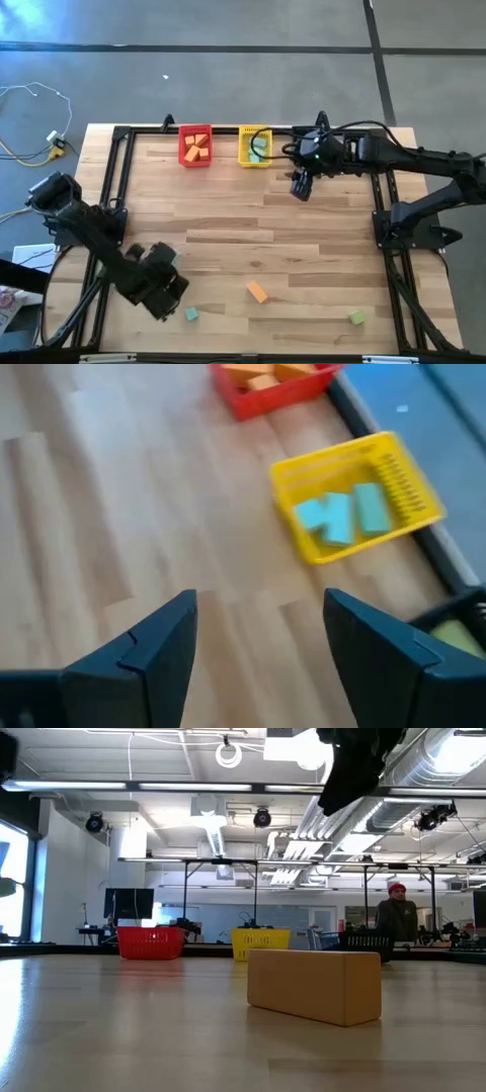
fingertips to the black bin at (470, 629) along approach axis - 19 cm
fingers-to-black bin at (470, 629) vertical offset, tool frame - Down 14 cm
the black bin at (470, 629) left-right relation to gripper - Right
